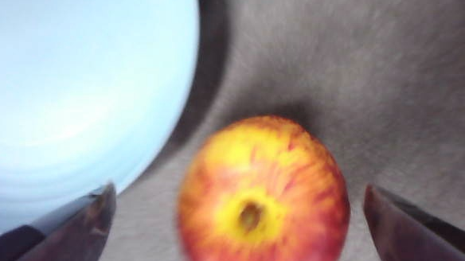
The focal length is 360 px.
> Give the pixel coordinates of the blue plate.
x=69, y=69
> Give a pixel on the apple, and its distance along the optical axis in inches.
x=263, y=208, 5.1 inches
